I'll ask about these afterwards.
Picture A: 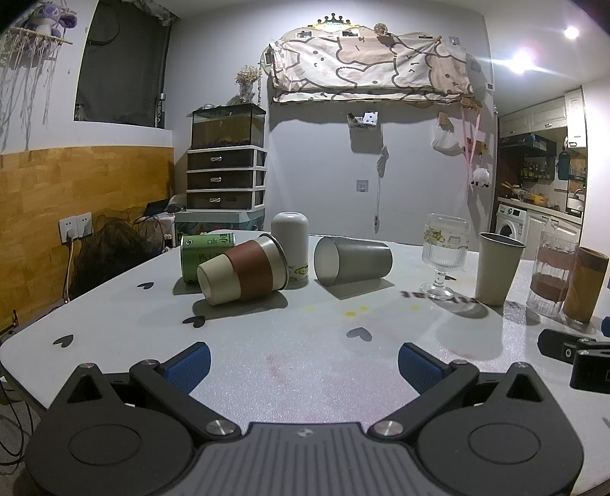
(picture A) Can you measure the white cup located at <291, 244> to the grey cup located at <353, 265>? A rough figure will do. Approximately 4 inches.
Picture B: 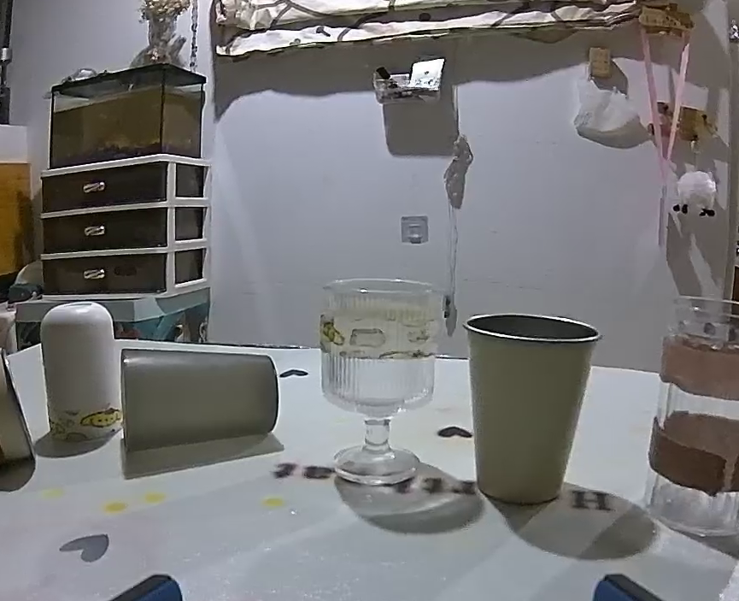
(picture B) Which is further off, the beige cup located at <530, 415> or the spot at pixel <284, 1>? It would be the spot at pixel <284, 1>.
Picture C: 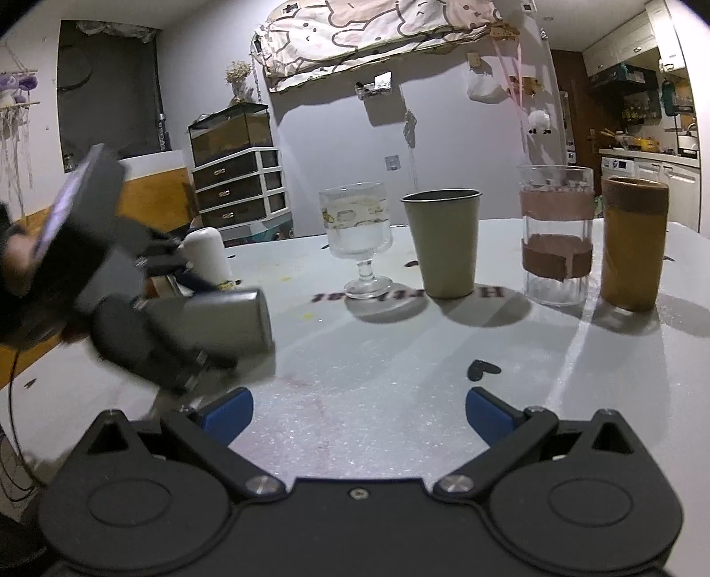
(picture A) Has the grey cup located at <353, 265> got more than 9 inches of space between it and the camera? Yes
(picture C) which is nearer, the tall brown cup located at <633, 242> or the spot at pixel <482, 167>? The tall brown cup located at <633, 242> is nearer.
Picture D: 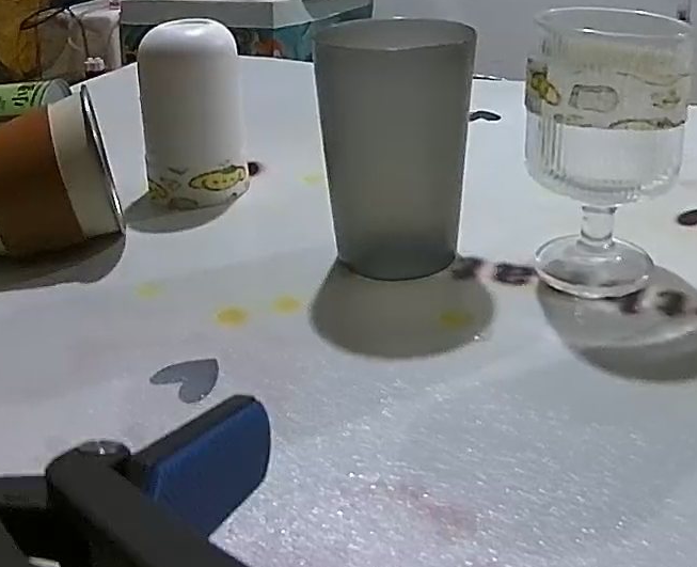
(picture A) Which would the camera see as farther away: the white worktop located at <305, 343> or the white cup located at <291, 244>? That's the white cup.
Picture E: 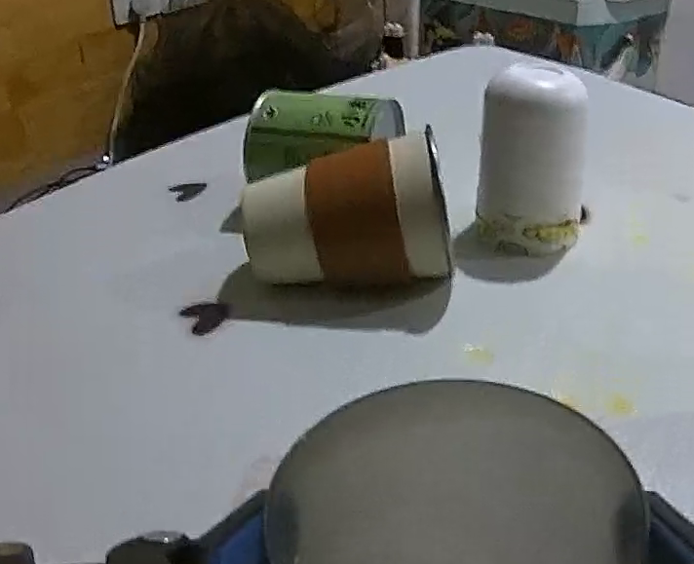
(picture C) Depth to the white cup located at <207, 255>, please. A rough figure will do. It's about 17 inches away.
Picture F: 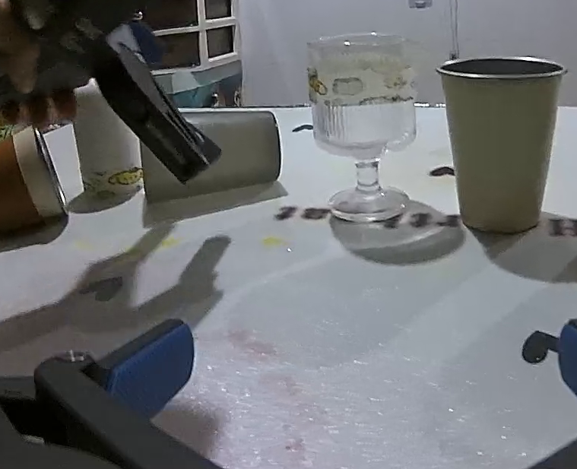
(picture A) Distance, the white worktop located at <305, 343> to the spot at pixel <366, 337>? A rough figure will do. I'd say 3 inches.
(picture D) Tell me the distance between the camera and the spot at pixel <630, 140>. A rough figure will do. It's roughly 12 inches from the lens.
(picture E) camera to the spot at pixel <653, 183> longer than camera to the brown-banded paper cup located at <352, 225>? Yes
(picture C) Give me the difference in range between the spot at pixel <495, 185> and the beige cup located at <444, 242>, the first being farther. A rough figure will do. 31 inches, approximately.
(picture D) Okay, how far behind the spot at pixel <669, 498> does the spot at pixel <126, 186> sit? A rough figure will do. About 11 inches further away.
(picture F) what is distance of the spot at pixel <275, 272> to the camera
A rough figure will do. The spot at pixel <275, 272> sits about 13 inches away.
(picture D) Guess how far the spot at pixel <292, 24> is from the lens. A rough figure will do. Roughly 45 inches.
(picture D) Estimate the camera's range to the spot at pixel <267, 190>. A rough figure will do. Estimated at 19 inches.
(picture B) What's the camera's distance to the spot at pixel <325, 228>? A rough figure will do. 54 inches, roughly.
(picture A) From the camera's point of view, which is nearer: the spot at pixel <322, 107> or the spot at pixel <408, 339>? It's the spot at pixel <408, 339>.
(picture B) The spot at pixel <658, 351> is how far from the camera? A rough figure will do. Its depth is about 48 inches.
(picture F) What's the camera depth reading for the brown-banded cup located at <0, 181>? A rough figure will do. I'd estimate 16 inches.
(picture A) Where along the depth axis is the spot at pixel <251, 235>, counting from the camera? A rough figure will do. The depth is 29 inches.
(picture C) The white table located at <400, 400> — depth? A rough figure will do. 8 inches from the camera.
